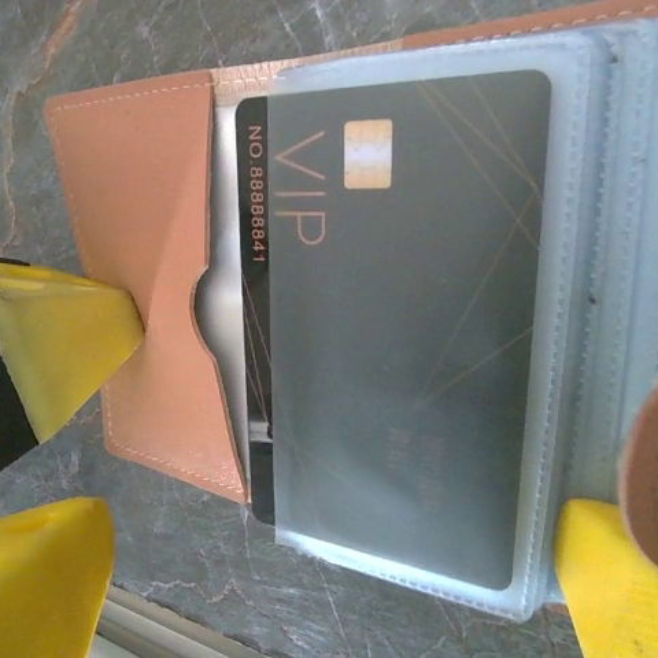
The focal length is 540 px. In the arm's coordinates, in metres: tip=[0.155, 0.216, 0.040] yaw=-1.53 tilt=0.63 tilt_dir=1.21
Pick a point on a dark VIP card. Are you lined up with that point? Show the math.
Dark VIP card: at (410, 303)
Spot straight below the gripper: (366, 498)
Offset right in the picture ≈ 0.008 m
Offset up in the picture ≈ 0.039 m
Picture right, in the arm's axes = (cos(yaw), sin(yaw)) = (cos(-1.53), sin(-1.53)) = (0.041, -0.999)
Picture up, in the arm's axes = (-sin(yaw), cos(yaw)) = (0.999, 0.041)
Move = offset right * picture right + offset up * picture up = 0.008 * (0.041, -0.999) + 0.039 * (0.999, 0.041) = (0.039, -0.006) m
Goal = tip + move = (0.155, 0.216) + (0.039, -0.006) = (0.194, 0.210) m
Distance to move = sqrt(0.039^2 + (-0.006)^2) = 0.039 m
Lined up (within 0.02 m)? 0.039 >= 0.02, so no
